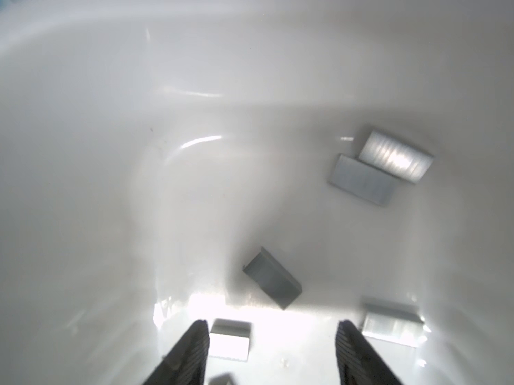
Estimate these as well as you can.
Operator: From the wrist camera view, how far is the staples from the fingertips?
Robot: 0.023 metres
